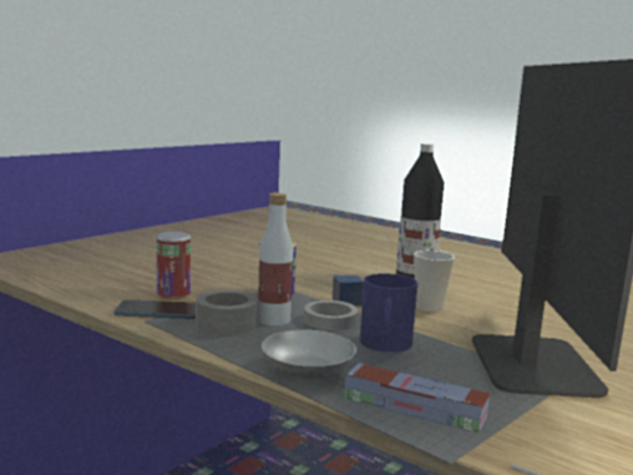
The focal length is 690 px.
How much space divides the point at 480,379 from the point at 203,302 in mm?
476

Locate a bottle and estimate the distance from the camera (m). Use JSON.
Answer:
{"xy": [276, 266], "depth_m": 1.201}

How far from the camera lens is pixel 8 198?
5.268ft

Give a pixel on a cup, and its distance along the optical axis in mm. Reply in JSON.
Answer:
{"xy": [433, 278], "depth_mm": 1326}

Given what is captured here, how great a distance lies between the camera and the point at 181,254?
1327 mm

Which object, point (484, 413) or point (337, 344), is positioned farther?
point (337, 344)

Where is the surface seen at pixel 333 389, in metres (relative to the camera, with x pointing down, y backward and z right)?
(0.218, -0.983, 0.024)

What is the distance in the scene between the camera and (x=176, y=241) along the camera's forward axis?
4.318 feet

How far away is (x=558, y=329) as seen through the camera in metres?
1.28

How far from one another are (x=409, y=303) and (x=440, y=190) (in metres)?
0.39

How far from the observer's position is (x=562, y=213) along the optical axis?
1003mm

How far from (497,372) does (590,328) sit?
212mm

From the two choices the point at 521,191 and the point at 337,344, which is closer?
the point at 337,344

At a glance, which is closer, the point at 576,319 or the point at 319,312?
the point at 576,319

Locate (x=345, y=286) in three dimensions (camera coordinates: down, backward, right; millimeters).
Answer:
(95, -1337, 57)

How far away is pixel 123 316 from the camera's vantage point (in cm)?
123.3

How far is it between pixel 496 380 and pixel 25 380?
122.8 centimetres

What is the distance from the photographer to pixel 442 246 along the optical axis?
190.0cm

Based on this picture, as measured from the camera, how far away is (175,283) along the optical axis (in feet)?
4.38

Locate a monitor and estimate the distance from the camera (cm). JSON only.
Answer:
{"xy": [576, 217], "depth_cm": 94.5}
